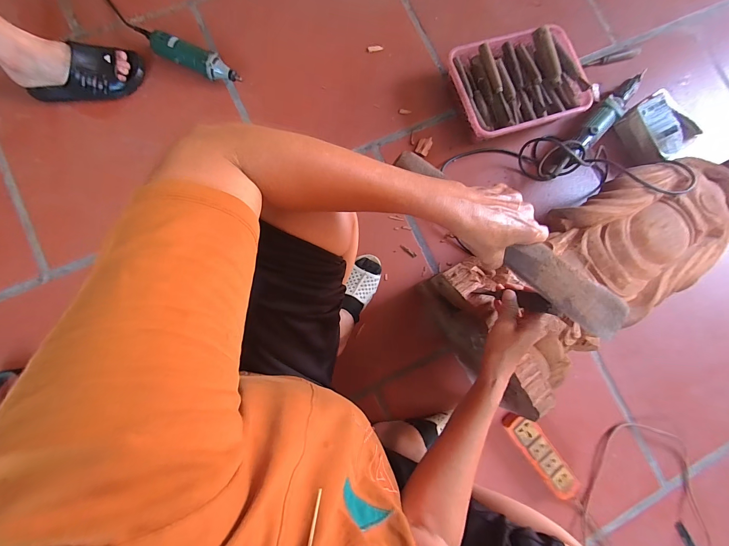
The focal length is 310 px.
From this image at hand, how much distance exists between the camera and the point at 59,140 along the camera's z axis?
0.696 meters

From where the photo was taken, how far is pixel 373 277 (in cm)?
69.3

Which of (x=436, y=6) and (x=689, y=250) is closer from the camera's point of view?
(x=689, y=250)

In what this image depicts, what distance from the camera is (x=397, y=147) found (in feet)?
2.564

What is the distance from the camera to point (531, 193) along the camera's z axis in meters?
0.796

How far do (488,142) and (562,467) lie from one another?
76.6 centimetres

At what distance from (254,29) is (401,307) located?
768 millimetres

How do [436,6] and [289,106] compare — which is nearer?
[289,106]

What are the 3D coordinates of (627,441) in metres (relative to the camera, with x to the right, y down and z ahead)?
(0.612, 0.392, 0.726)

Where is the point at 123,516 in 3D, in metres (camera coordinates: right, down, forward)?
(-0.073, 0.074, 0.095)

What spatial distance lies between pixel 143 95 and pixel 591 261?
1.027 meters

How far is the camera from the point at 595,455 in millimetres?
728

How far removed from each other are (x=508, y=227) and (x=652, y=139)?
0.797m

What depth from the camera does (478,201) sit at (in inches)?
11.84

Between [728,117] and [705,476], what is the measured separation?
3.025 feet

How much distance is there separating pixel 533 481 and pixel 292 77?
1099 mm

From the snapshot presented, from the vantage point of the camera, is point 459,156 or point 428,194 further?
point 459,156

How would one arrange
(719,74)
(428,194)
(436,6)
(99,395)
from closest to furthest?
(99,395) < (428,194) < (436,6) < (719,74)

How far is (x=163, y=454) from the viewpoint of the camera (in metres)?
0.108

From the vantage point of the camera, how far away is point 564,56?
75.7 cm

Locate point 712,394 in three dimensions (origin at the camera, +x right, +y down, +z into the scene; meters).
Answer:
(0.854, 0.297, 0.766)

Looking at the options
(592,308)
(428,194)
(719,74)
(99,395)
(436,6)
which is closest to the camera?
(99,395)

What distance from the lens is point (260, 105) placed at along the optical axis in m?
0.749
